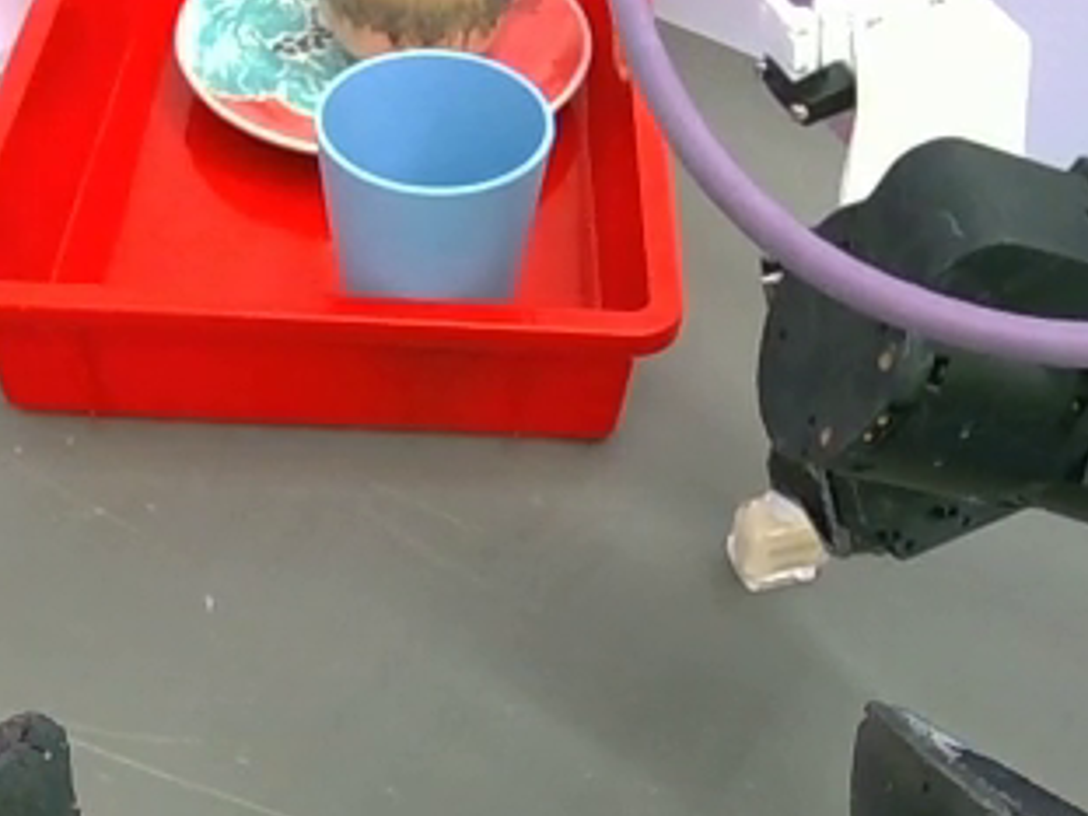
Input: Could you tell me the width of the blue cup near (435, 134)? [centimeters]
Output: 7.8 centimeters
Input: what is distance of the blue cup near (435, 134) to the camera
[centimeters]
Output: 54.2 centimeters
